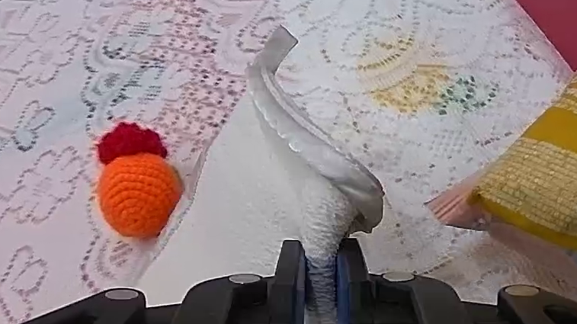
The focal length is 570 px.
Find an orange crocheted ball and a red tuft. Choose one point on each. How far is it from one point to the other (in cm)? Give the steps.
Orange crocheted ball: at (136, 188), depth ≈ 24.4 cm
Red tuft: at (128, 136), depth ≈ 25.5 cm
Offset in the image plane ≈ 2.4 cm
Depth offset = 25.5 − 24.4 = 1.1 cm
Total distance = √(offset in the image plane² + depth offset²) = √(2.4² + 1.1²) = 2.6 cm
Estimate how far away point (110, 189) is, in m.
0.244
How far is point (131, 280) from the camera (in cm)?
25.2
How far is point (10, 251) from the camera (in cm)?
28.8
